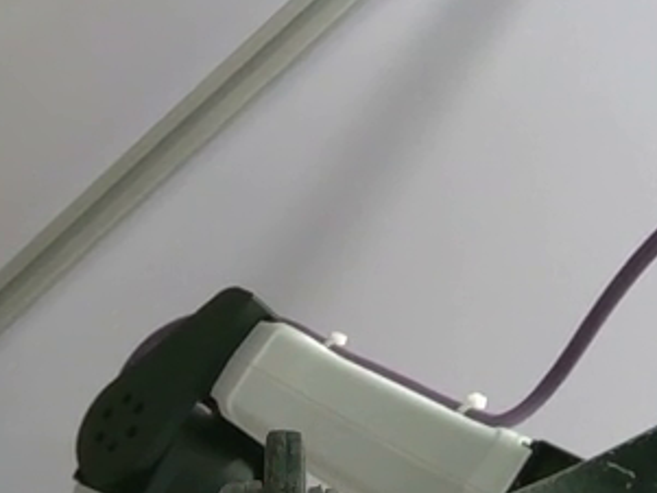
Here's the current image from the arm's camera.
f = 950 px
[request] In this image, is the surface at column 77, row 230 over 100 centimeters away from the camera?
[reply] no
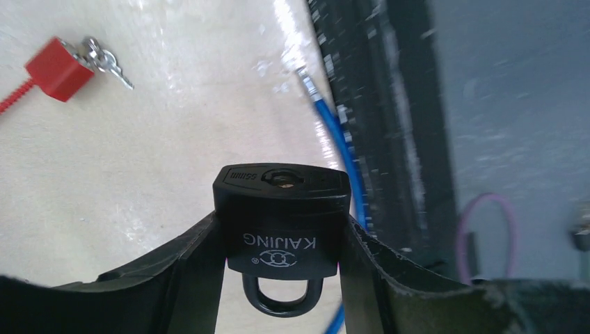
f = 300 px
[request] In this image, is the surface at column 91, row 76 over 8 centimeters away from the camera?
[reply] yes
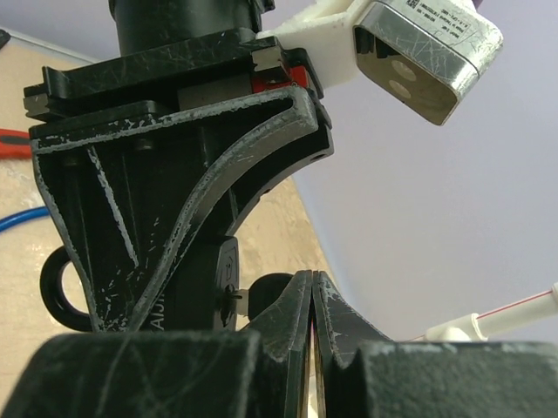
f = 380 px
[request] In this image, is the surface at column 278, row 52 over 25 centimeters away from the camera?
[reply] no
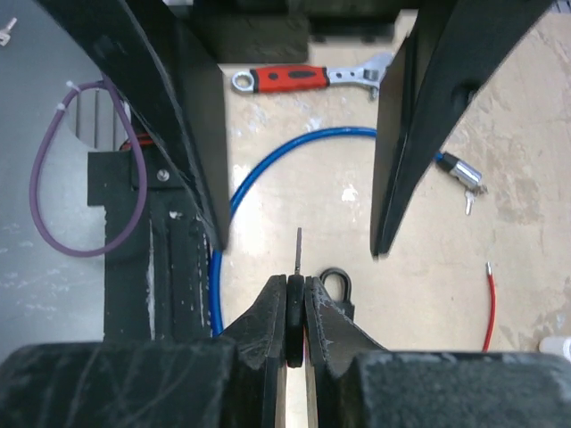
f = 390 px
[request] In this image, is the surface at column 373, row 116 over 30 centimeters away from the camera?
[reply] yes
